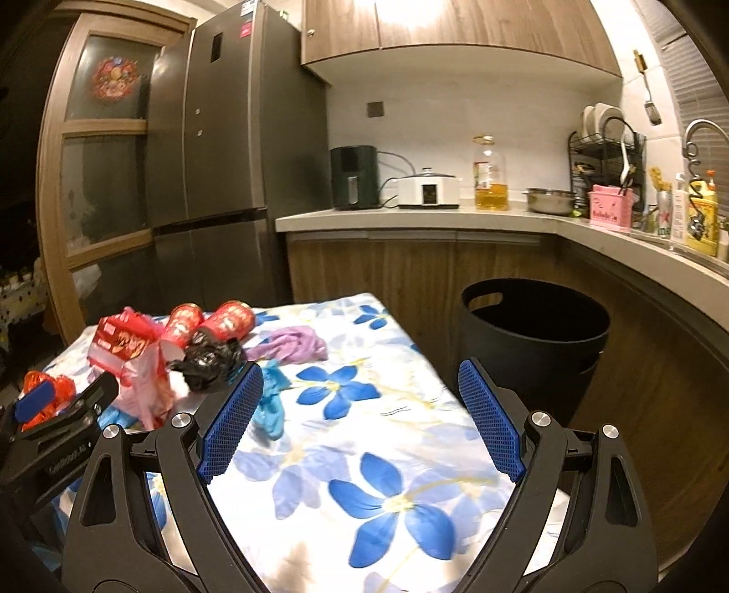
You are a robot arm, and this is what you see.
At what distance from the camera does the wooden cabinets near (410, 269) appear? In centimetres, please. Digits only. 91.1
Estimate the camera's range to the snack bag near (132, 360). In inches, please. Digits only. 7.1
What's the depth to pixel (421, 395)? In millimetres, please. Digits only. 296
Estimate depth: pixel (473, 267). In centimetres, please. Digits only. 84.9
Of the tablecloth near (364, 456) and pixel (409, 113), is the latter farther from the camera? yes
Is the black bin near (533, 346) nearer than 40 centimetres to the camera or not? yes
